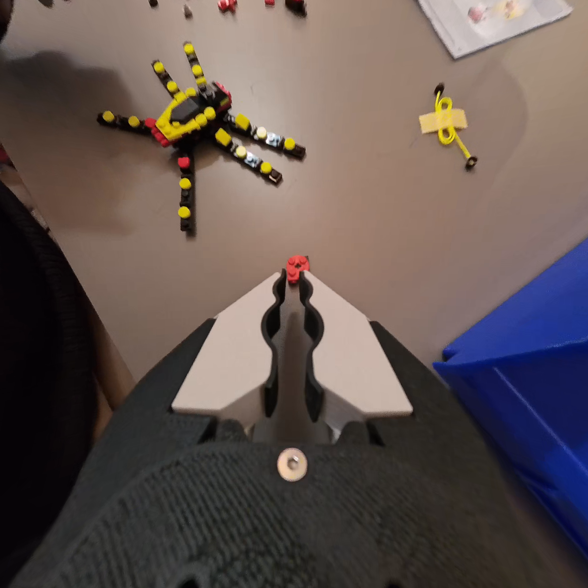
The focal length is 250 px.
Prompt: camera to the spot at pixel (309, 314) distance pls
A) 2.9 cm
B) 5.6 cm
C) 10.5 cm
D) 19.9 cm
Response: C

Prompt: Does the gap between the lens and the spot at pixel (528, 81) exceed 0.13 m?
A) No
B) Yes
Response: B

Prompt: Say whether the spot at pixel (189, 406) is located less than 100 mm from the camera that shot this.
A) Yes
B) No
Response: A

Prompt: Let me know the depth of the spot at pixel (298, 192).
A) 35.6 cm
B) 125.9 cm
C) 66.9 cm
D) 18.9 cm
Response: D

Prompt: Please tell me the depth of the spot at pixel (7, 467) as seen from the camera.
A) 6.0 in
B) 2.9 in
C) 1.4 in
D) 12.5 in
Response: A

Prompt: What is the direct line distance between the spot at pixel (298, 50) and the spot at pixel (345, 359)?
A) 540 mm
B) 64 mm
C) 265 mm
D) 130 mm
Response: C

